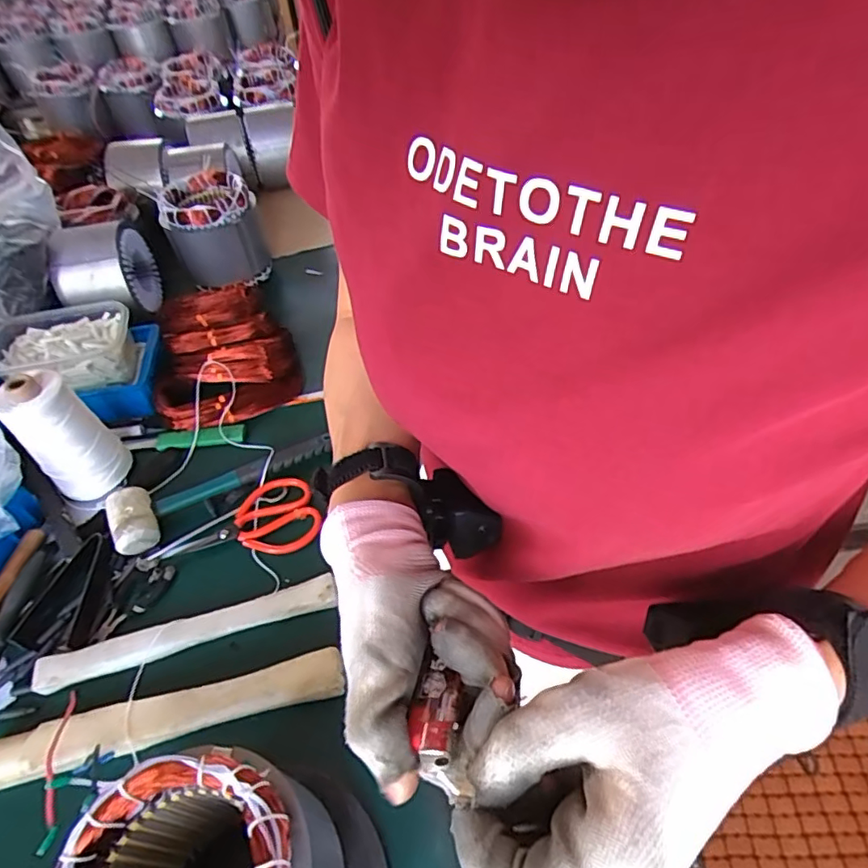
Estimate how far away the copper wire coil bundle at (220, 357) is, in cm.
87.8
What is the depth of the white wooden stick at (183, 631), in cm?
57.8
